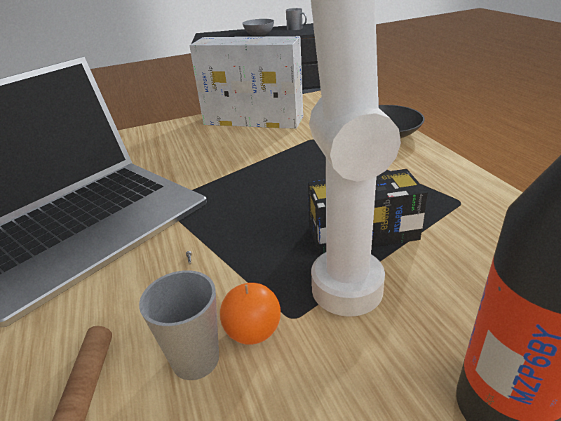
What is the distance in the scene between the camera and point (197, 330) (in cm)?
35.3

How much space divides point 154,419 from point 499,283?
0.978 ft

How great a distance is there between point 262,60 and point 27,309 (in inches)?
22.17

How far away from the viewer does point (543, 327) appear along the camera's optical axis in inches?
10.04

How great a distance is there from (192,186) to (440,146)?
43.7 cm

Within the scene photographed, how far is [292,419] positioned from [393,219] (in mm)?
262

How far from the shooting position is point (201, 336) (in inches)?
14.22

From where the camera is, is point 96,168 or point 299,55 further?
point 299,55

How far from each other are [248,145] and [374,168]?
48.2cm

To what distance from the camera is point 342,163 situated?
34.4 cm

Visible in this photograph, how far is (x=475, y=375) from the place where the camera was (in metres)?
0.320

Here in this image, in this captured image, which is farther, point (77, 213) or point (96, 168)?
point (96, 168)

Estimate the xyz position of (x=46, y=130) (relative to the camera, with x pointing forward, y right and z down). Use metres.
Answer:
(0.649, -0.358, -0.122)

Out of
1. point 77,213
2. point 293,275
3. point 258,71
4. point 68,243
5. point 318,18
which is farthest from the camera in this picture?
point 258,71

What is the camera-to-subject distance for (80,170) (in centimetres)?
68.8

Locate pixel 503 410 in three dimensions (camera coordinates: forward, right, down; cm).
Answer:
(30.7, 16.2, 14.5)

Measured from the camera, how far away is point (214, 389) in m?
0.386

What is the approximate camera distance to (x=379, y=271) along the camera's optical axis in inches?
17.66

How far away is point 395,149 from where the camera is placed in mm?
347

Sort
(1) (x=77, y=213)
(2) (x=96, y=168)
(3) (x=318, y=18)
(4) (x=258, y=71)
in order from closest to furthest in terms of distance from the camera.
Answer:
1. (3) (x=318, y=18)
2. (1) (x=77, y=213)
3. (2) (x=96, y=168)
4. (4) (x=258, y=71)

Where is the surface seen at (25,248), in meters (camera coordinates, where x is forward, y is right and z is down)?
(0.561, -0.337, 0.051)

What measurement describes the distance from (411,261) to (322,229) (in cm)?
11.4

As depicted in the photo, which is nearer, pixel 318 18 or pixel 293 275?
pixel 318 18
